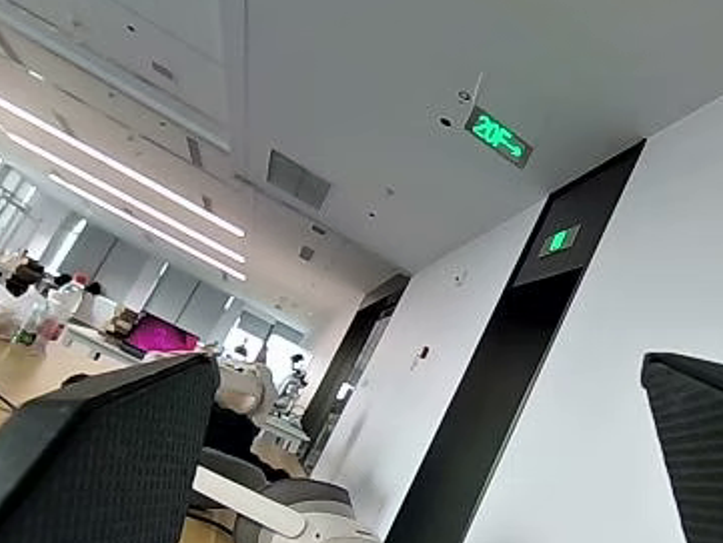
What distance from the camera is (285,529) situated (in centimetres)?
61.2

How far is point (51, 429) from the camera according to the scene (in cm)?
6.9

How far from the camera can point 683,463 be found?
0.266 ft

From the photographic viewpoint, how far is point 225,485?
65.7 centimetres

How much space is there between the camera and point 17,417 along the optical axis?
7.2 centimetres

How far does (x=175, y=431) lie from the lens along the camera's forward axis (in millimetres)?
91

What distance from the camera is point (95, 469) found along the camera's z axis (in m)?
0.072

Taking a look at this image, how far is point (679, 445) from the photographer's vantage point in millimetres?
82
